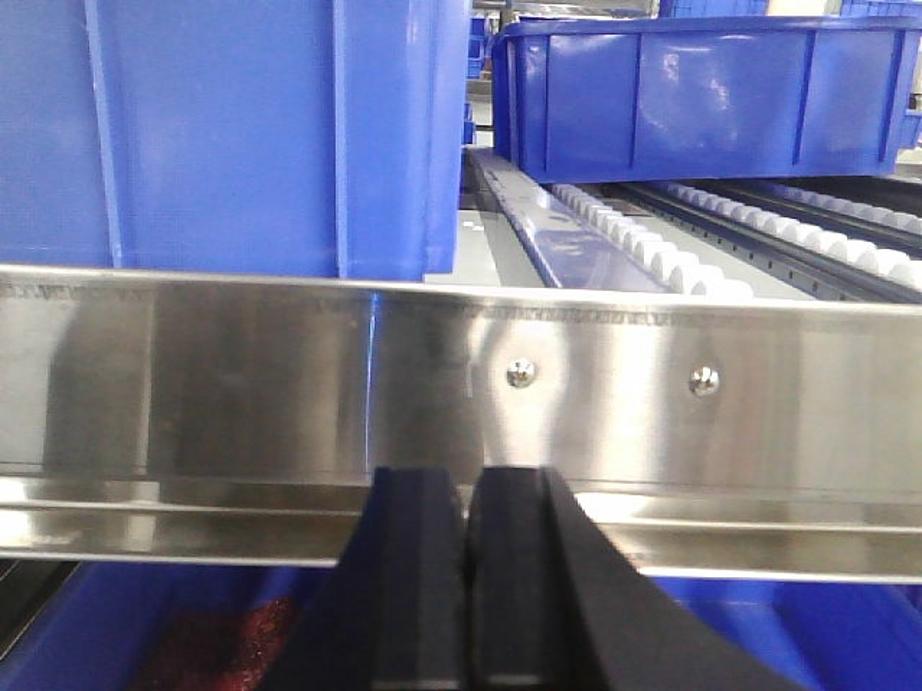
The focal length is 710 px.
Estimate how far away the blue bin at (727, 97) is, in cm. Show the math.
True span ~ 45.8 cm
Endpoints: (494, 104), (908, 92)
Span in pixels = sqrt((908 - 494)**2 + (104 - 92)**2) = 414 px
Depth = focal length * true span / span in pixels = 710 * 45.8 / 414 = 78.5 cm
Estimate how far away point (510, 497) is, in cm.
10.0
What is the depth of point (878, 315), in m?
0.22
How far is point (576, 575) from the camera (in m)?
0.08
